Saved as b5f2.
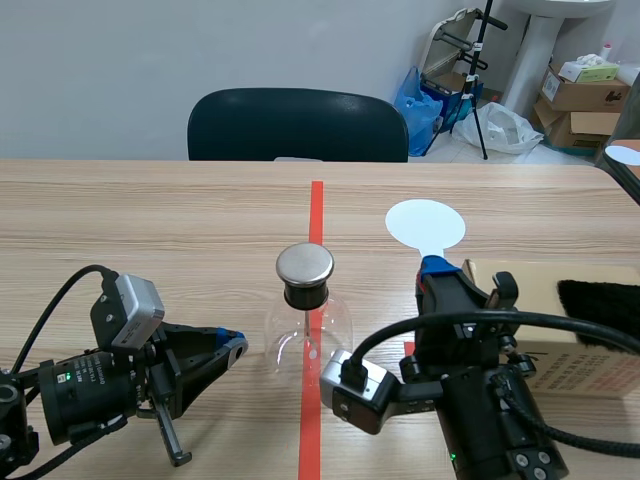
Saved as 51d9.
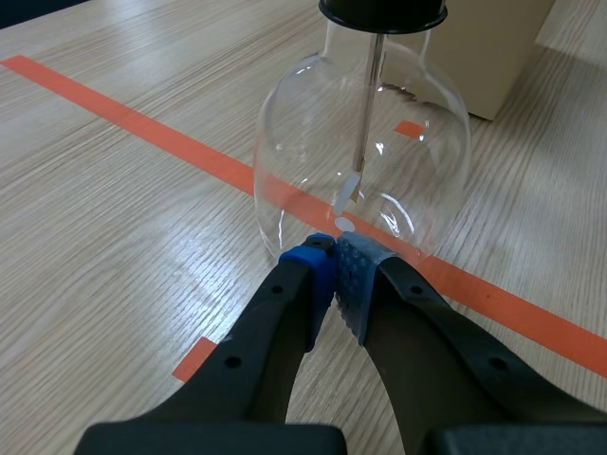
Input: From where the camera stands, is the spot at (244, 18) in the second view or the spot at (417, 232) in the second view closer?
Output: the spot at (417, 232) in the second view
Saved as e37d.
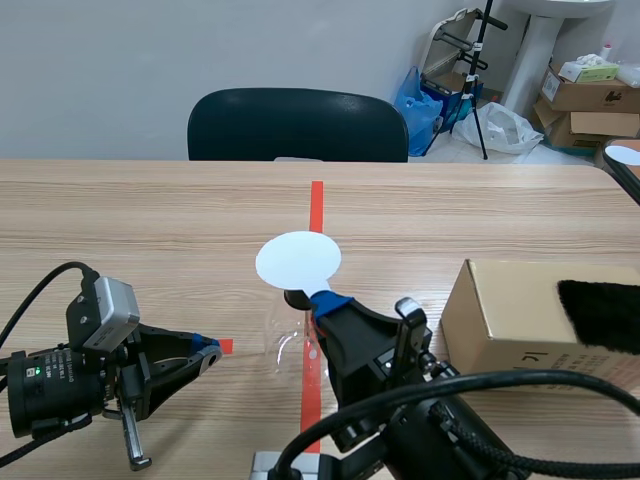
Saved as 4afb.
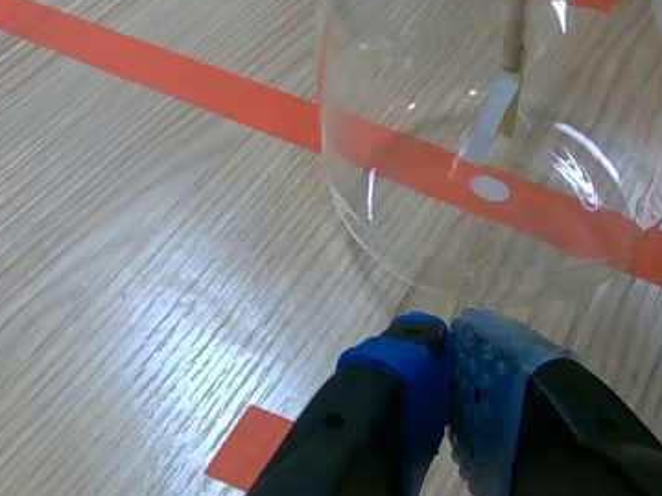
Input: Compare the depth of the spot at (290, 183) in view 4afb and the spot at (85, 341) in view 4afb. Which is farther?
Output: the spot at (290, 183) in view 4afb
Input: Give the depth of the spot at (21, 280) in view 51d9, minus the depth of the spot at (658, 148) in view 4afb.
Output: -4.2 centimetres
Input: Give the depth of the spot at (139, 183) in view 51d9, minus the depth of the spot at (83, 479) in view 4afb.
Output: 6.0 centimetres
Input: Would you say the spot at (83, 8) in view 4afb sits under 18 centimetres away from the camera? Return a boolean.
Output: false
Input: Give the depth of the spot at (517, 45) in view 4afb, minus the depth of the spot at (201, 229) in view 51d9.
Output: -3.4 centimetres
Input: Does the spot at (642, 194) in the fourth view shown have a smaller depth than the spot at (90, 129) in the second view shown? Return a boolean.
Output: true
